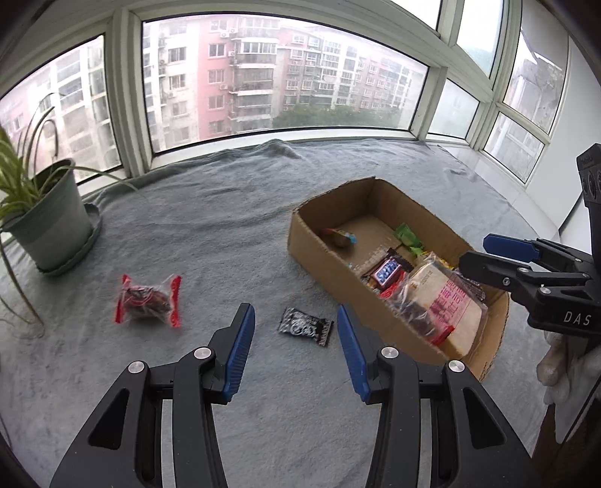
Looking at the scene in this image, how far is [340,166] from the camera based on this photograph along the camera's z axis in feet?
1.499

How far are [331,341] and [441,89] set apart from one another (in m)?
0.876

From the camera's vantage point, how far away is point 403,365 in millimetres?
66

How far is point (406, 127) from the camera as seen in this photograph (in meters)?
0.710

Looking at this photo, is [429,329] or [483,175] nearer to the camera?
[429,329]

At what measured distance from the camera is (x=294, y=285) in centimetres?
25.0

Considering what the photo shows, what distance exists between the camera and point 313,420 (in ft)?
0.519

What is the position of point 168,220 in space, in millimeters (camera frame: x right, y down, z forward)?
(-183, -42, 293)

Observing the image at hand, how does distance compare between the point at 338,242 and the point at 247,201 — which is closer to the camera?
the point at 338,242

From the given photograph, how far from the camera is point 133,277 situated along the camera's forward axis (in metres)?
0.225

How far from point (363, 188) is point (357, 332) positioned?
0.262 m

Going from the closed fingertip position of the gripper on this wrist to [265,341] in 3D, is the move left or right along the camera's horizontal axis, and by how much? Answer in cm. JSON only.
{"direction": "left", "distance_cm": 2.8}

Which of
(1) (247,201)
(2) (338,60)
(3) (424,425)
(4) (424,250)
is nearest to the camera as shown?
(3) (424,425)

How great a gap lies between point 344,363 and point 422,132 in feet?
2.784

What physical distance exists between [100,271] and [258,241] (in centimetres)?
22.2

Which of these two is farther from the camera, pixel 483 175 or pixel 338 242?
pixel 483 175

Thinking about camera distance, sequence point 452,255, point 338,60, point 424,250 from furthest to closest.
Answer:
point 338,60 > point 424,250 > point 452,255

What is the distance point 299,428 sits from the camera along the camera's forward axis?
0.500 feet

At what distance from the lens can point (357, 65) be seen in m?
0.441

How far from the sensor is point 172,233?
0.277m

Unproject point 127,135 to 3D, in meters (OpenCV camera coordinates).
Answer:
(-0.280, -0.190, 0.273)

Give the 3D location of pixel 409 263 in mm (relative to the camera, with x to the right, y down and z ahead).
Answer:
(142, 18, 266)

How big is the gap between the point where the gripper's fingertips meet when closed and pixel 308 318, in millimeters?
93

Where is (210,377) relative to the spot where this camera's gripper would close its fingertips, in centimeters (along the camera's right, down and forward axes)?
(-2.9, 0.9, -6.4)

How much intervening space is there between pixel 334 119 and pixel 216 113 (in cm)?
32.1

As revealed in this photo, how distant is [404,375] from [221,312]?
0.633 ft

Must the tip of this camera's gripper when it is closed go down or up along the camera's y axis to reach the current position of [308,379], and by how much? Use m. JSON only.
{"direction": "down", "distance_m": 0.082}
